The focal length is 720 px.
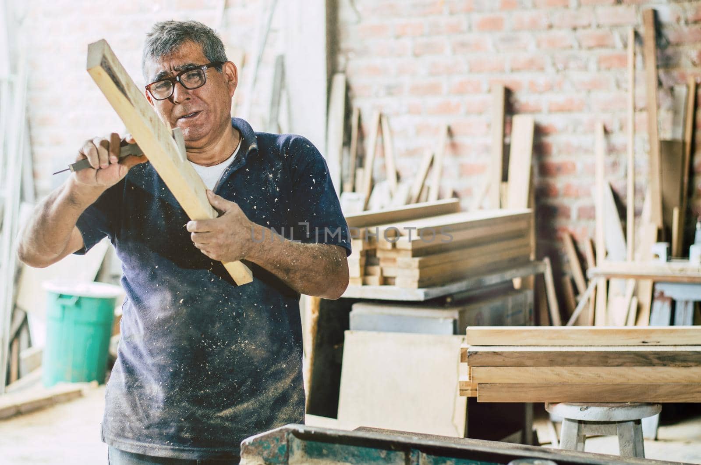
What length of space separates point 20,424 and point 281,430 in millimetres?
3495

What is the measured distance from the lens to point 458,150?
4.61 metres

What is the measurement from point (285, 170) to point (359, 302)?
6.08 feet

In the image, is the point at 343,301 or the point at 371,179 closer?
the point at 343,301

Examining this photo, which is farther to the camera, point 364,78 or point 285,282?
point 364,78

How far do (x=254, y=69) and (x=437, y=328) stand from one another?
2.35 meters

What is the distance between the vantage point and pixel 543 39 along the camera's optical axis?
4.36m

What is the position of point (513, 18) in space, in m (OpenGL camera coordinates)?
(0.99, 1.30, -4.40)

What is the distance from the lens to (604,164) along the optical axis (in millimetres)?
4320

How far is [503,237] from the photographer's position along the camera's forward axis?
3770 millimetres

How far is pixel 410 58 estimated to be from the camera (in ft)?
15.3

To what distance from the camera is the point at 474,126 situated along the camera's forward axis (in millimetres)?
4566

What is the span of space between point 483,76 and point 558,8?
1.91 feet

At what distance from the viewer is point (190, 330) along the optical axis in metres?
1.74

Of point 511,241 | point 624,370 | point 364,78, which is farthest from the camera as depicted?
point 364,78

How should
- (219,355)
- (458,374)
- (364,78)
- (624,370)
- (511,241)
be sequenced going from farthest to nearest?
1. (364,78)
2. (511,241)
3. (458,374)
4. (624,370)
5. (219,355)

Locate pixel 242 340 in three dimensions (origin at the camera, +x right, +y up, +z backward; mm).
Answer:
(-262, -261, -1749)

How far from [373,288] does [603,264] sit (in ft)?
4.25

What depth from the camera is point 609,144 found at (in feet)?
14.2

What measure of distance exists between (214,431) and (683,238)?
3329 millimetres

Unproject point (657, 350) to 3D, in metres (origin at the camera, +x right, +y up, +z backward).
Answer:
(0.88, -0.34, -2.08)

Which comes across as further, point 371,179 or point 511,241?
point 371,179

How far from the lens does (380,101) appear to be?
4.77 m
